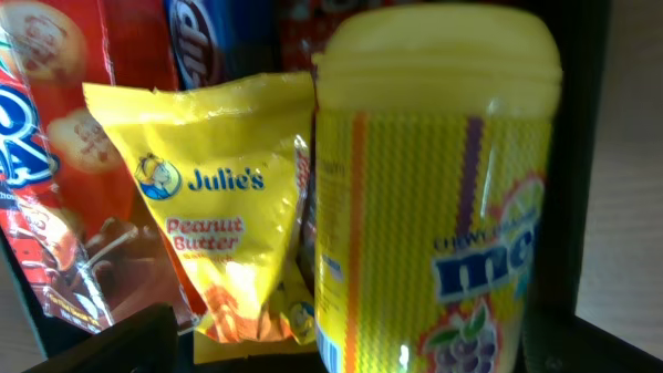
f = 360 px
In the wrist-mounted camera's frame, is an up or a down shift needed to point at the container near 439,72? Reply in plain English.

In the gripper's camera frame, the direction toward the container near 439,72 is up.

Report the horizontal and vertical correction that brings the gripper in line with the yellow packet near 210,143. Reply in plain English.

Depth aside, aligning with the yellow packet near 210,143 needs a move of 4.0 cm to the left and 4.2 cm up.

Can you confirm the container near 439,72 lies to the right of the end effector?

Yes.

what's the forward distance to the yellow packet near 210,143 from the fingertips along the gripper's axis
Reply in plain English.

Ignoring sideways offset, the yellow packet near 210,143 is ahead of the fingertips along the approach axis by 2.9 cm.

